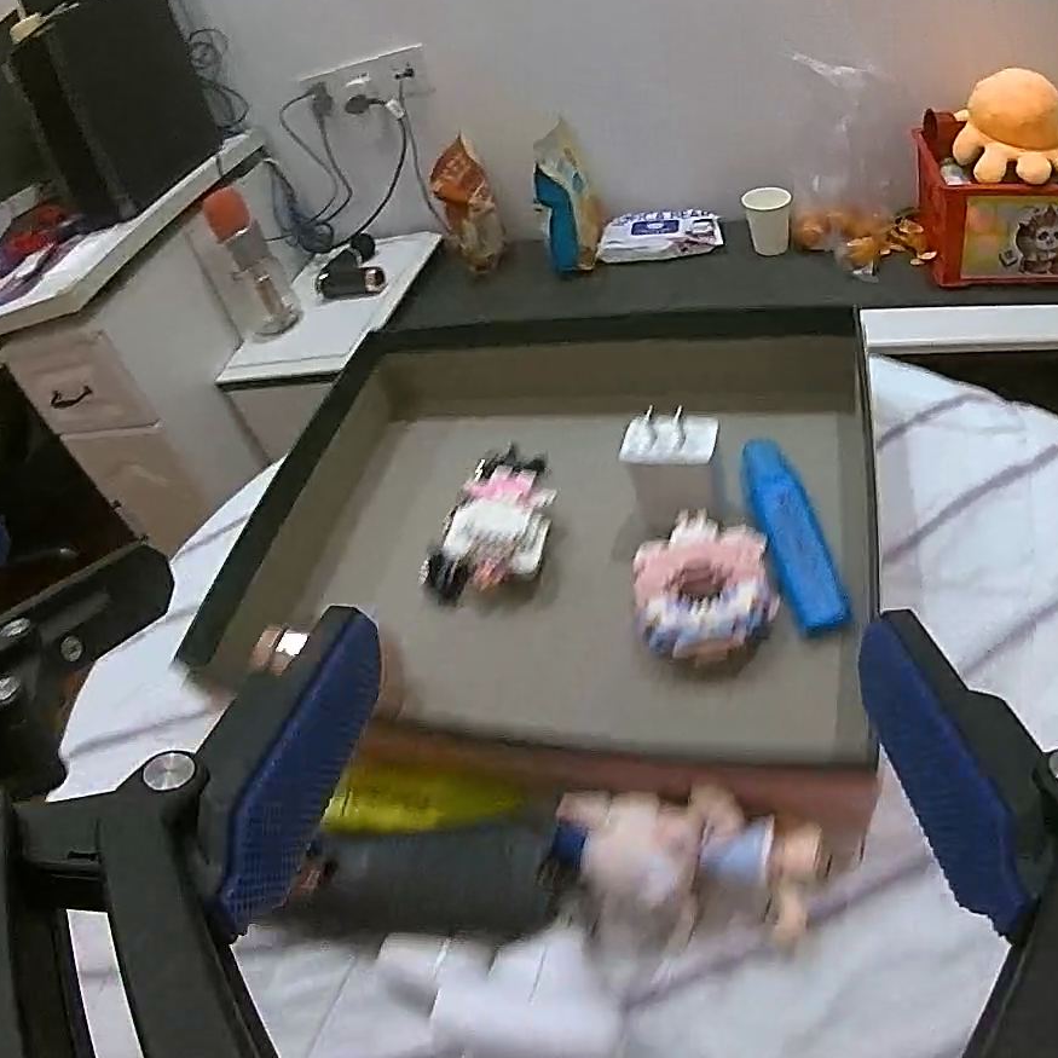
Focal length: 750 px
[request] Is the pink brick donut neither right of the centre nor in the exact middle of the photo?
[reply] No
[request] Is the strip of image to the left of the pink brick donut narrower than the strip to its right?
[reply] No
